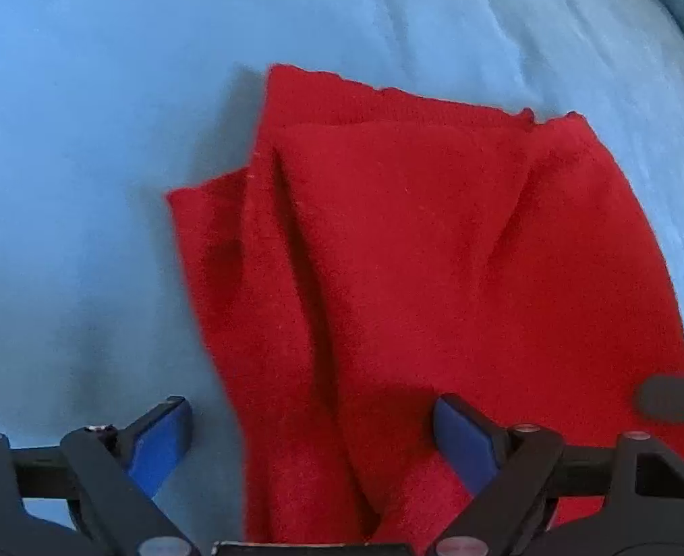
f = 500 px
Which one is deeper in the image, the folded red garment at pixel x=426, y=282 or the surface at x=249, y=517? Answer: The folded red garment at pixel x=426, y=282
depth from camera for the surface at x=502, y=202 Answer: 203 mm
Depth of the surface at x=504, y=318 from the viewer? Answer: 185 mm
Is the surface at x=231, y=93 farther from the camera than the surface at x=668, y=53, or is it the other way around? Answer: The surface at x=668, y=53
